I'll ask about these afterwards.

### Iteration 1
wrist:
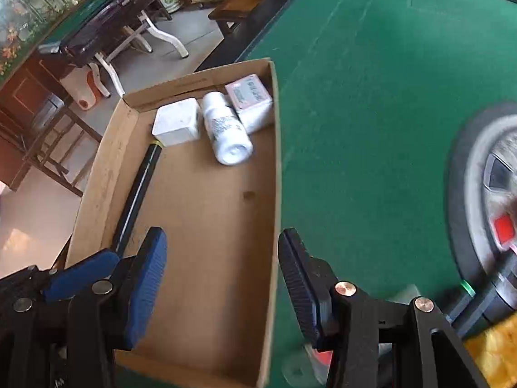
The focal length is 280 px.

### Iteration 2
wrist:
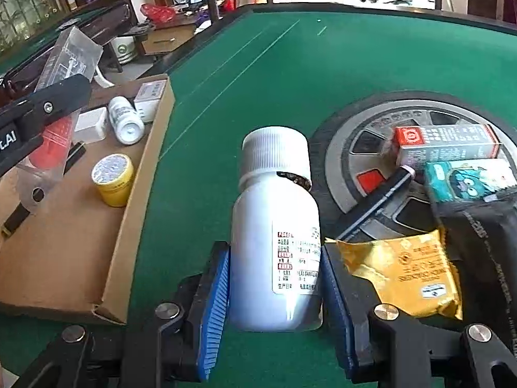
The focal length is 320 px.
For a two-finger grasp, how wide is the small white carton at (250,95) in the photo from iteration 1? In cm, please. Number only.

3.5

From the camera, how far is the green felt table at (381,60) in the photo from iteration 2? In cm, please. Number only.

41.1

